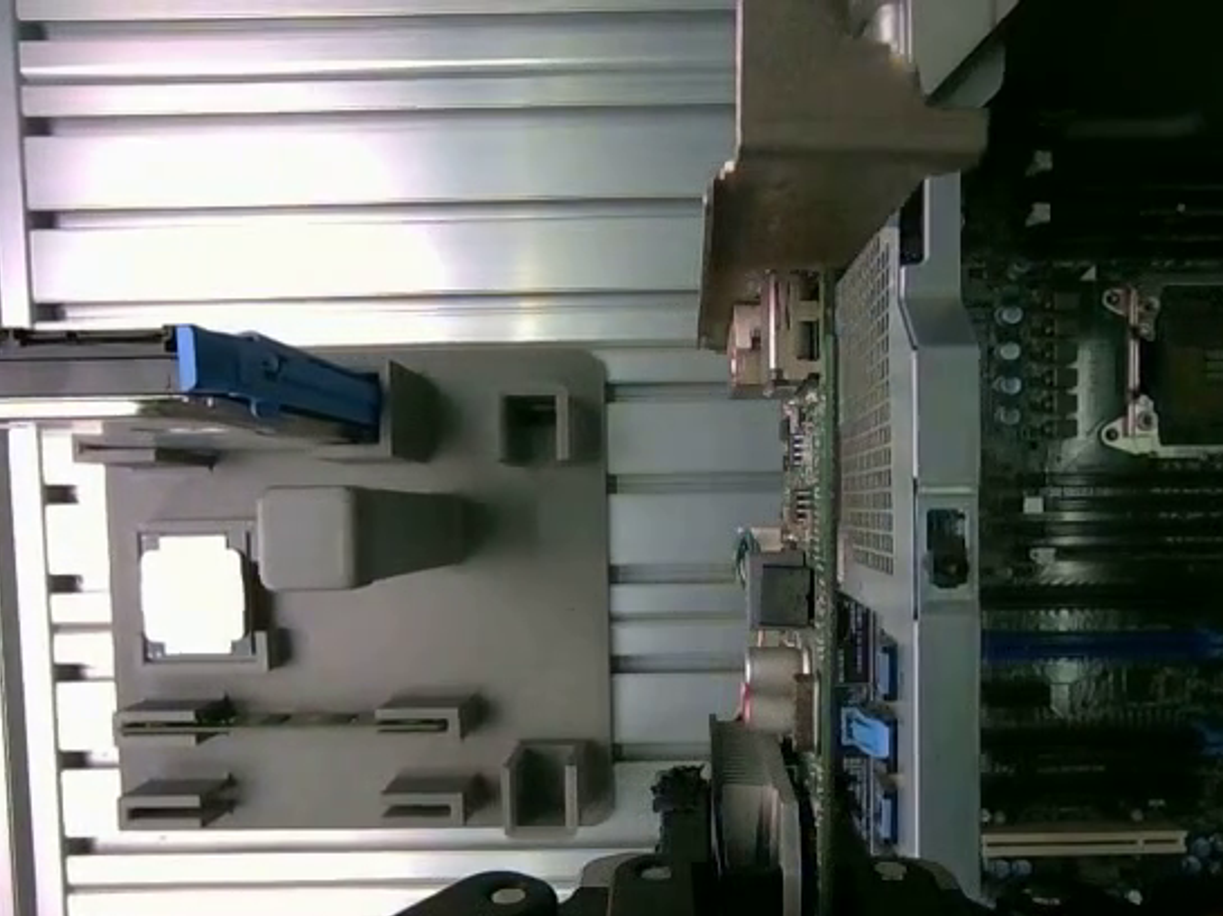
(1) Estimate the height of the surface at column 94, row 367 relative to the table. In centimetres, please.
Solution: Approx. 15.5 centimetres
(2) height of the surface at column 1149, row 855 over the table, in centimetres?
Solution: Approx. 1.7 centimetres
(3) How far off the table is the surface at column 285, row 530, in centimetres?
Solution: Approx. 14.5 centimetres
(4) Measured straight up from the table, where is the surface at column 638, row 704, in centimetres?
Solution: Approx. 0.0 centimetres
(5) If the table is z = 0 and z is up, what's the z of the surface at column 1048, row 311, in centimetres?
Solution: Approx. 1.5 centimetres
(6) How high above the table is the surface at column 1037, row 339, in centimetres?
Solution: Approx. 1.5 centimetres
